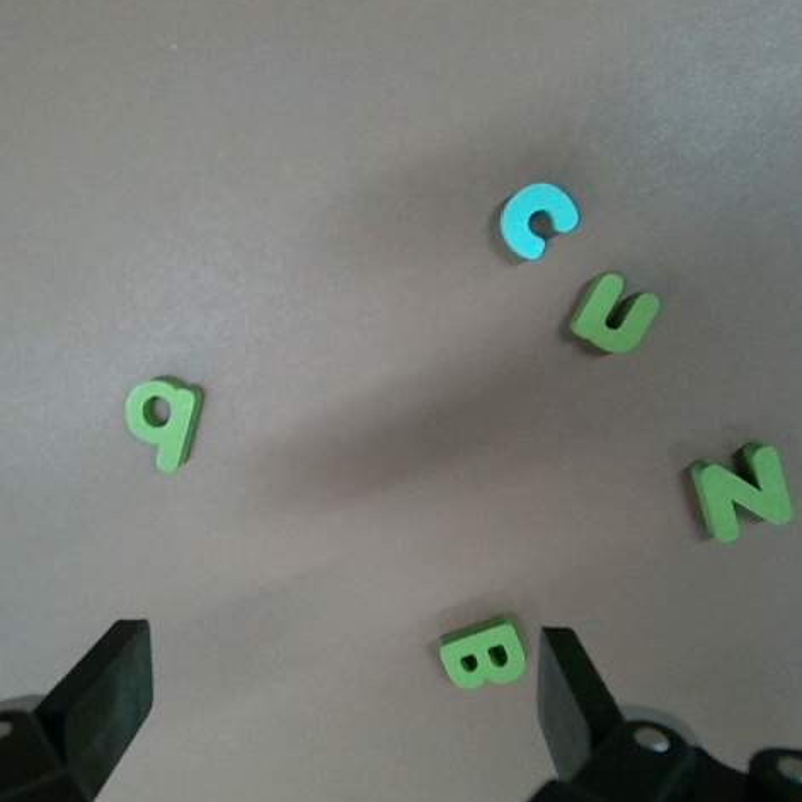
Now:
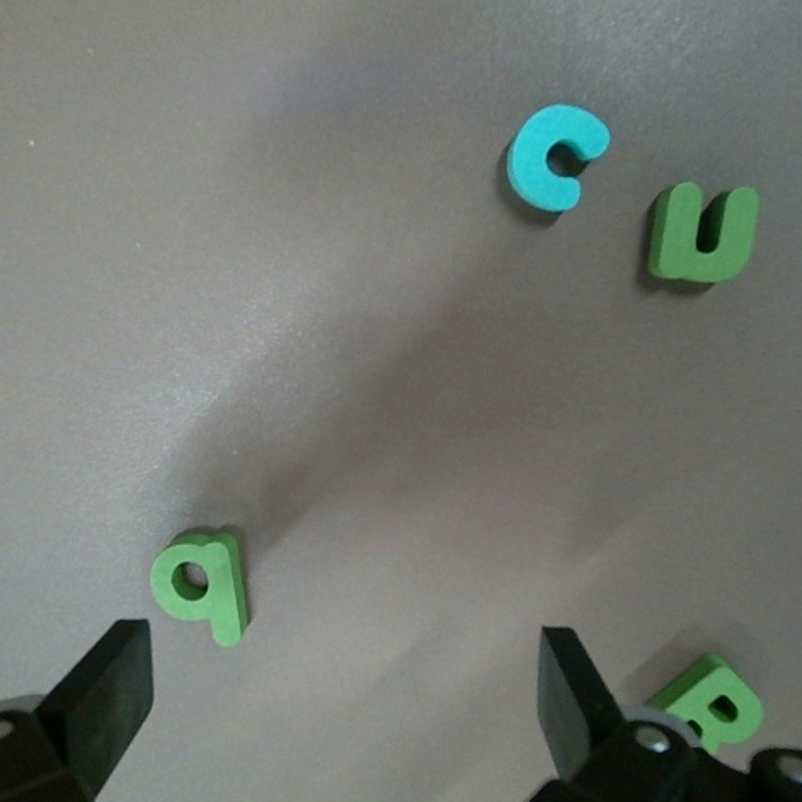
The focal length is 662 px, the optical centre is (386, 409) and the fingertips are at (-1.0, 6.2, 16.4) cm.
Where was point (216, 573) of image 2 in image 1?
[178, 414]
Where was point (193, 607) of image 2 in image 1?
[151, 431]
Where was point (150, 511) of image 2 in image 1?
[146, 350]
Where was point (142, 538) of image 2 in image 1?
[132, 367]
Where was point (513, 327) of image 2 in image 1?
[462, 327]
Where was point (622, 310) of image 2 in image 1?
[541, 346]
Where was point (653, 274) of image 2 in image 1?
[570, 329]
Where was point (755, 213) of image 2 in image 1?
[652, 315]
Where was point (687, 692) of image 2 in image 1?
[473, 635]
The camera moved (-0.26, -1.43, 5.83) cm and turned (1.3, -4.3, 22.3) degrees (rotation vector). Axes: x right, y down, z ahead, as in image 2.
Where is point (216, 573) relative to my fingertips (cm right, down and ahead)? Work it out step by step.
Same point in image 1: (178, 414)
Lens distortion: small
With the camera's turn undone = (178, 414) rotated by (-1.3, 4.3, -22.3) degrees = (250, 496)
Shift in y = 496 − 573 = -77 px
Pixels from centre = 496 − 409 = 87 px
Depth = (focal length × move down − pixels from centre × move ahead) ÷ shift = (662 × (-1.43) − 87 × 5.83) ÷ (-77) = (-946.66 − 507.21) ÷ (-77) = -1453.87 ÷ (-77) = 18.9 cm
Right of the camera = (x − centre x) × depth ÷ focal length = (216 − 386) × 18.9 ÷ 662 = -4.9 cm
Down from the camera = (y − centre y) × depth ÷ focal length = (573 − 409) × 18.9 ÷ 662 = 4.7 cm
Offset = (right, down, depth) − fingertips = (-4.9, 4.7, 18.9) − (-1.0, 6.2, 16.4) = (-3.9, -1.5, 2.5) cm
Between the fingers? no
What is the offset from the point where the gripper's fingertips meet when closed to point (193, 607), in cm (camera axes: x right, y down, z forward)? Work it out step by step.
Same point in image 1: (151, 431)
Lens distortion: small
With the camera's turn undone = (151, 431) rotated by (-1.3, 4.3, -22.3) degrees = (232, 521)
Shift in y = 521 − 607 = -86 px
Pixels from centre = 521 − 409 = 112 px
Depth = (focal length × move down − pixels from centre × move ahead) ÷ shift = (662 × (-1.43) − 112 × 5.83) ÷ (-86) = (-946.66 − 652.96) ÷ (-86) = -1599.62 ÷ (-86) = 18.6 cm
Right of the camera = (x − centre x) × depth ÷ focal length = (193 − 386) × 18.6 ÷ 662 = -5.4 cm
Down from the camera = (y − centre y) × depth ÷ focal length = (607 − 409) × 18.6 ÷ 662 = 5.6 cm
Offset = (right, down, depth) − fingertips = (-5.4, 5.6, 18.6) − (-1.0, 6.2, 16.4) = (-4.4, -0.6, 2.2) cm
Between the fingers? no
